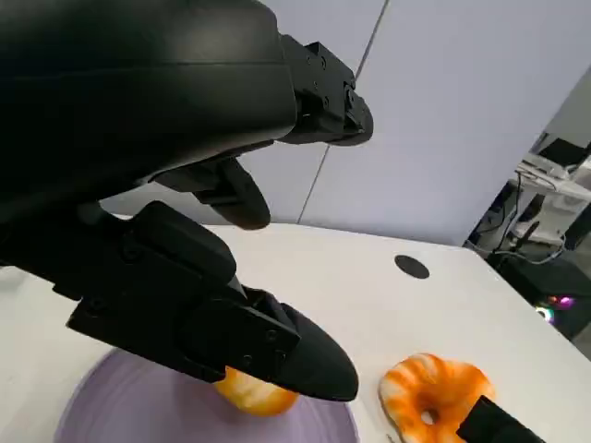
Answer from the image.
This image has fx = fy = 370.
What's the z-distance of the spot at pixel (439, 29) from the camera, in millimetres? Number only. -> 470
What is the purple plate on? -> A white table
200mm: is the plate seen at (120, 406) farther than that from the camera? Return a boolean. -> True
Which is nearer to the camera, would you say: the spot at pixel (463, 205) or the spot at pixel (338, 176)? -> spot at pixel (338, 176)
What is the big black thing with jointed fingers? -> It is a robot hand.
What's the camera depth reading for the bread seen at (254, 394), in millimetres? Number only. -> 276
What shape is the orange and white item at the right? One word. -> Ring
